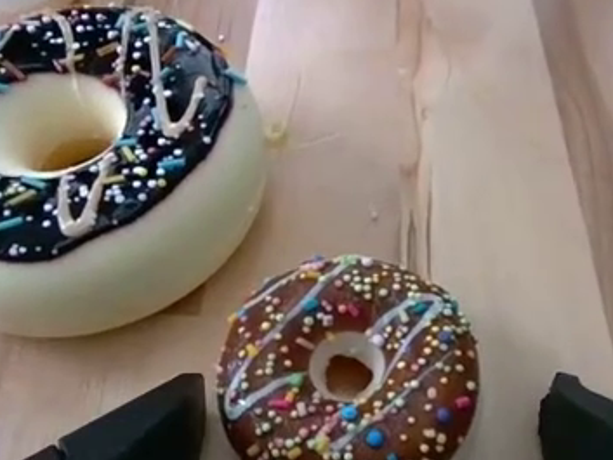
**how far to strafe and how far to raise or lower to aim at the small brown sprinkled donut seen at (351, 382)**
The end effector points straight at the small brown sprinkled donut seen at (351, 382) after shifting 0.006 metres left and 0.008 metres up.

**Guess how far the small brown sprinkled donut seen at (351, 382) is from the lens.**
Looking through the camera, the small brown sprinkled donut seen at (351, 382) is about 0.102 metres away.

